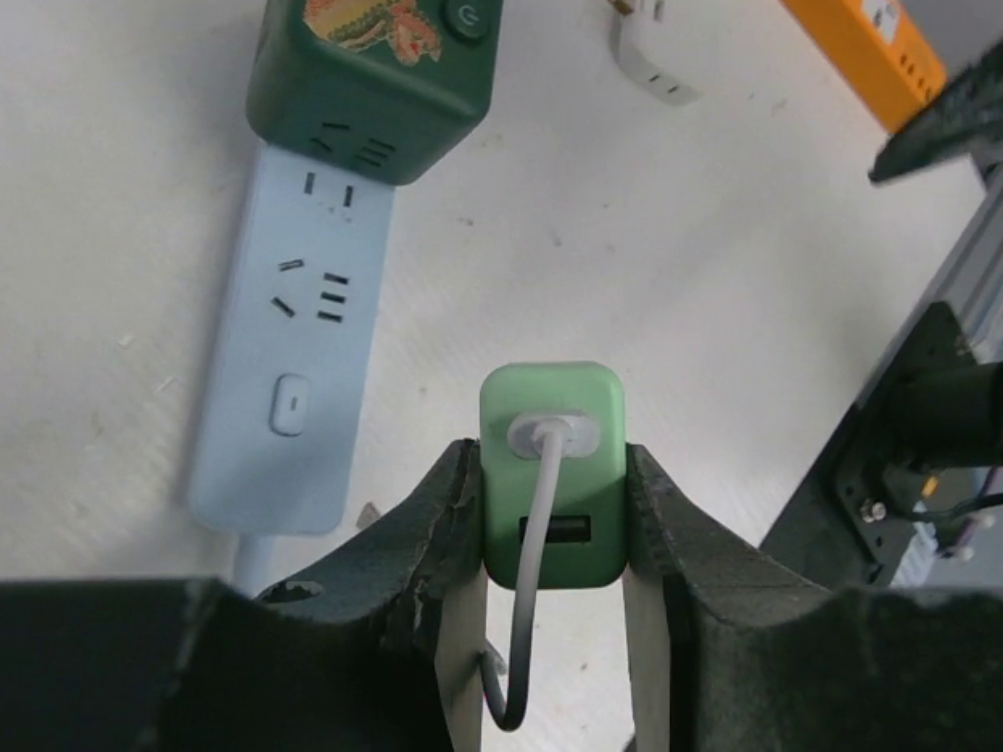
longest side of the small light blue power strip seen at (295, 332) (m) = 0.116
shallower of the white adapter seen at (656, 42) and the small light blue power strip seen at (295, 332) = small light blue power strip
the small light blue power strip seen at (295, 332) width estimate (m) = 0.045
